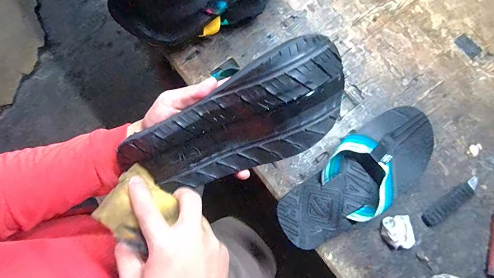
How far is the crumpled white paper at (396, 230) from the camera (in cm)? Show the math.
Edge pixels: (380, 232), (413, 232)
True span across the line of sight ~ 4.9 cm
Span in the image = 413 - 380 = 33 px
Focal length ~ 300 px
Depth = focal length * true span / span in the image = 300 * 4.9 / 33 = 44.5 cm
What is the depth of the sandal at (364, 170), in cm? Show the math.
Edge pixels: (291, 242), (425, 114)
True span across the line of sight ~ 27.1 cm
Span in the image = sqrt((425 - 291)**2 + (242 - 114)**2) = 185 px
Depth = focal length * true span / span in the image = 300 * 27.1 / 185 = 43.9 cm
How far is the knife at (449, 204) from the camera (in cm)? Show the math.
Edge pixels: (424, 222), (478, 177)
True span across the line of sight ~ 10.7 cm
Span in the image = sqrt((478 - 424)**2 + (222 - 177)**2) = 70 px
Depth = focal length * true span / span in the image = 300 * 10.7 / 70 = 45.9 cm
